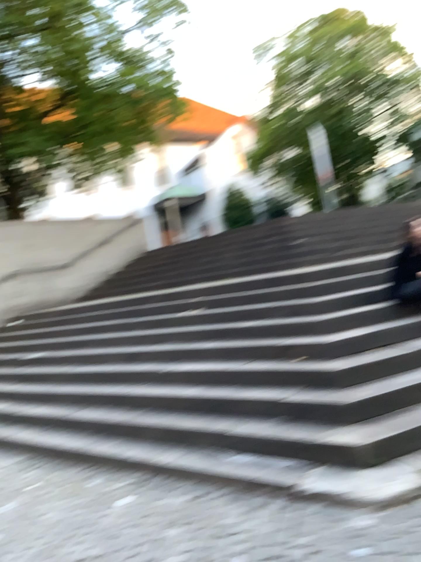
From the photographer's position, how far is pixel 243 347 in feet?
15.1

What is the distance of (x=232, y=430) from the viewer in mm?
3615

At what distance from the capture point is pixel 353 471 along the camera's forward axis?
283cm

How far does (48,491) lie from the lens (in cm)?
359

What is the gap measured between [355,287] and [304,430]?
83.8 inches

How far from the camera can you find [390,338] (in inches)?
159

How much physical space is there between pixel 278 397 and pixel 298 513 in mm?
1102

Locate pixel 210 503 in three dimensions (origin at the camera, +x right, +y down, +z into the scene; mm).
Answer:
(6, 1409, 2922)

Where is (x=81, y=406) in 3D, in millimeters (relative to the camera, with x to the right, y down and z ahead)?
(-1323, 1352, 4867)

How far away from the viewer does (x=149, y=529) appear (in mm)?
2775

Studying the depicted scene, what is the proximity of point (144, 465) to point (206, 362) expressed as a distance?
1.24 metres

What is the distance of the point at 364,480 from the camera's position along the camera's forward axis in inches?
107

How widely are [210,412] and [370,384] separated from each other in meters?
1.32

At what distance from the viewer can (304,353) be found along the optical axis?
13.5ft

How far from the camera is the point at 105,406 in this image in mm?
4738

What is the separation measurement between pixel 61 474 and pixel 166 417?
3.17 ft

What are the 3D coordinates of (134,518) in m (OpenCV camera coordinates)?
(-0.47, 1.51, 2.93)
